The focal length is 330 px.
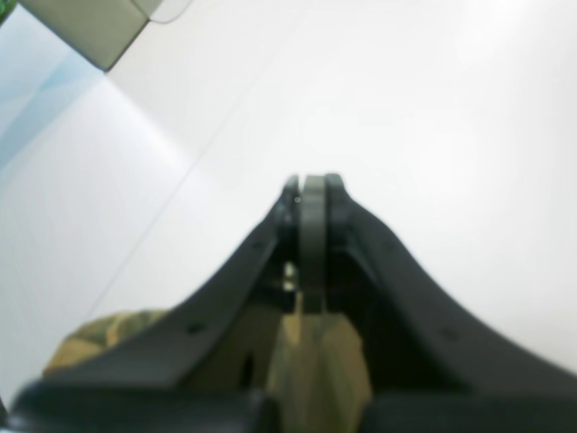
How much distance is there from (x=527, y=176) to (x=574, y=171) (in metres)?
0.028

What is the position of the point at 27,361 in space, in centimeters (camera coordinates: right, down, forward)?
(-26.6, 14.8, 36.1)

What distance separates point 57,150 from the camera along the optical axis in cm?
48.5

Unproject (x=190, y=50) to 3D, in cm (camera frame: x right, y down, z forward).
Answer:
(-12.5, -21.4, 44.0)

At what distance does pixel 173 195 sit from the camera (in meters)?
0.361

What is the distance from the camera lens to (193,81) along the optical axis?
0.414 m

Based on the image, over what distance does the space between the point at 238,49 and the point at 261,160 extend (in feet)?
0.547

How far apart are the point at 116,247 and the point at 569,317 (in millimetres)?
397

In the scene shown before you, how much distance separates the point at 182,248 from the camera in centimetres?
33.0

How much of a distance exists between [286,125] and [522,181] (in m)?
0.208

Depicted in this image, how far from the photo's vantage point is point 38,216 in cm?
44.7

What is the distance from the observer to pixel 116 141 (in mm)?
436

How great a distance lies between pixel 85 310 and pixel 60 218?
13.7cm

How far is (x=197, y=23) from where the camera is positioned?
458 millimetres

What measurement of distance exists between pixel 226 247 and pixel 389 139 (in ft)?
0.564

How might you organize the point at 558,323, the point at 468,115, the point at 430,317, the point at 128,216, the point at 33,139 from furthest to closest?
the point at 33,139, the point at 128,216, the point at 468,115, the point at 558,323, the point at 430,317

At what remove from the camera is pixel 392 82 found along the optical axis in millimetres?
291

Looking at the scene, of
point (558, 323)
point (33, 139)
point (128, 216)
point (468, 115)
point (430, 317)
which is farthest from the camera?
point (33, 139)

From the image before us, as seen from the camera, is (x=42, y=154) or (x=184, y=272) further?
(x=42, y=154)

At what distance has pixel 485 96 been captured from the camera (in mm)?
249

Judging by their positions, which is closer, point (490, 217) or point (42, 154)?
point (490, 217)

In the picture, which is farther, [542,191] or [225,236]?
[225,236]

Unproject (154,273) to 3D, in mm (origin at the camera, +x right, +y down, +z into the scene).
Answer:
(-128, 55, 333)
